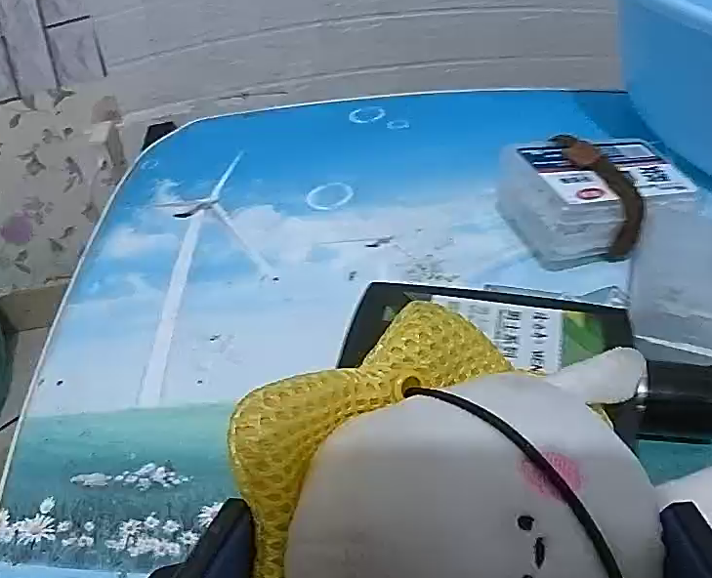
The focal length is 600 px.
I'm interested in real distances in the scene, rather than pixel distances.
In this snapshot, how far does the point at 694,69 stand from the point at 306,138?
0.20m

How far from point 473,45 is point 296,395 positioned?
29.04 inches

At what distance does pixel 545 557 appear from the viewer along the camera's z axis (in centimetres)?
8.4

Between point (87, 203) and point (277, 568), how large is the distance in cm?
91.0

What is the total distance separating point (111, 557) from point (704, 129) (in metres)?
0.30

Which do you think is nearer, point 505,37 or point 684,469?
point 684,469

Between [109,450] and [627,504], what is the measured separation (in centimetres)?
16.9

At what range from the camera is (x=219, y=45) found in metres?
0.73

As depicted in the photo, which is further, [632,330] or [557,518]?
[632,330]

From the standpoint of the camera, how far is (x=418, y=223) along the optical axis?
0.850 feet

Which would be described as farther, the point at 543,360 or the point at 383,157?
the point at 383,157

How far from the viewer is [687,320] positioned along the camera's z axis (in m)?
0.17

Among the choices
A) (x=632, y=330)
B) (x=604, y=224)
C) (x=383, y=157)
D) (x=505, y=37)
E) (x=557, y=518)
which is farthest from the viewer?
(x=505, y=37)

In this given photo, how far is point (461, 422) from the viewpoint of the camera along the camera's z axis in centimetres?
9.8

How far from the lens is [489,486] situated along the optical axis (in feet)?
0.29

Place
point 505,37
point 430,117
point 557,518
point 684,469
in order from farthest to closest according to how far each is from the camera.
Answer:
point 505,37 > point 430,117 > point 684,469 > point 557,518

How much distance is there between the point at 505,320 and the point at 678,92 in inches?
6.44

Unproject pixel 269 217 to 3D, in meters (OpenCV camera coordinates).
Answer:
(-0.041, -0.033, 0.275)

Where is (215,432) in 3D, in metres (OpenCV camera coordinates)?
(-0.048, 0.046, 0.193)

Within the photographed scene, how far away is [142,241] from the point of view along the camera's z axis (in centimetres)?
27.7

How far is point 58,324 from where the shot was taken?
0.24m

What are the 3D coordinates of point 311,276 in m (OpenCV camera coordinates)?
(-0.018, -0.005, 0.242)

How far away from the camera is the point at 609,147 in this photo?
242 mm
